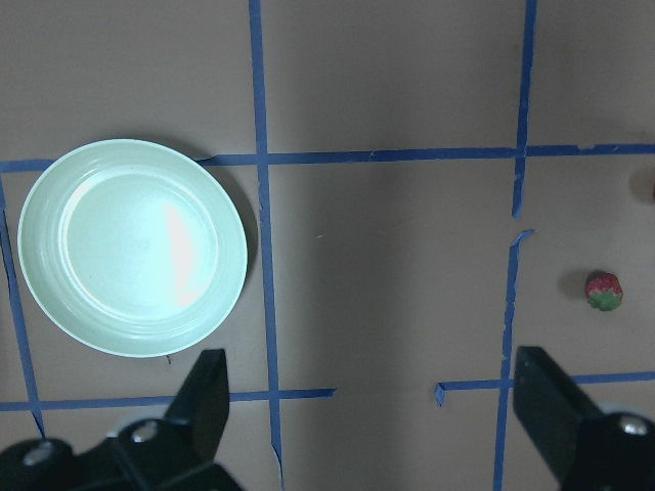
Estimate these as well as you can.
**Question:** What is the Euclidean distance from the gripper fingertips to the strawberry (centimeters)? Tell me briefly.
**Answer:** 37.9 cm away.

